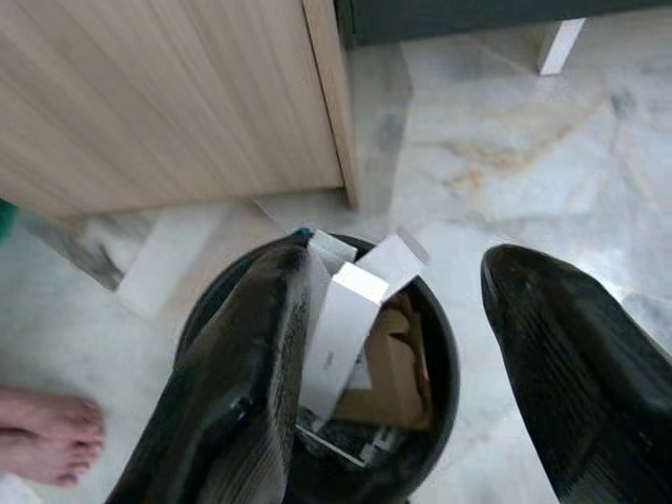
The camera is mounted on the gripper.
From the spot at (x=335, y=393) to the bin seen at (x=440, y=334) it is 183 millimetres.
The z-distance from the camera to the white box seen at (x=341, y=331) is 459 millimetres.
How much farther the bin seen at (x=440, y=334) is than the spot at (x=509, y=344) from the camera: 339 millimetres.
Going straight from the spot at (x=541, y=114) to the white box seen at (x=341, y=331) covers 623 millimetres.
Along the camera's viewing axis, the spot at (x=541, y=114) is 807 millimetres out.
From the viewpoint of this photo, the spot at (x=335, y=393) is 539 millimetres away.
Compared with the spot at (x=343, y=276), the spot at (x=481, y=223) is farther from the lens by 328 millimetres.
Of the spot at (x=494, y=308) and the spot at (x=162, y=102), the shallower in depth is the spot at (x=494, y=308).
